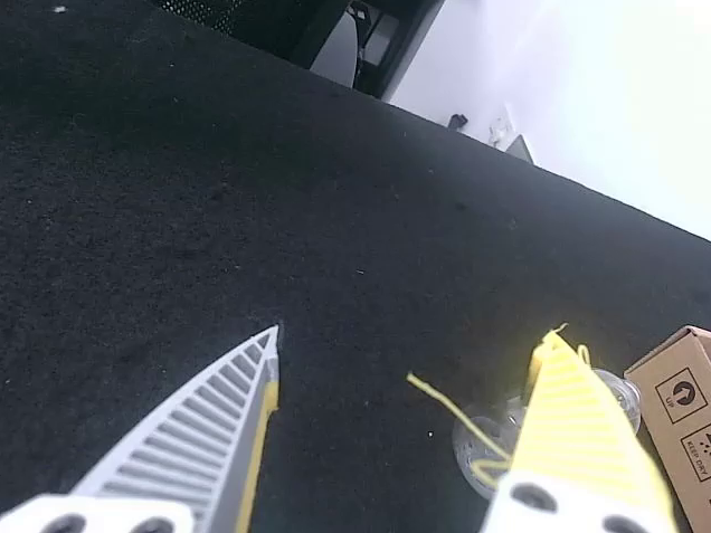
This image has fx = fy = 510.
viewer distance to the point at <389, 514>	197 millimetres
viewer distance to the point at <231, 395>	98 millimetres
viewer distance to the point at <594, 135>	1155 millimetres
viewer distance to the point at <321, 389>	219 millimetres
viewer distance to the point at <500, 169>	427 millimetres
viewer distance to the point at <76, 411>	171 millimetres
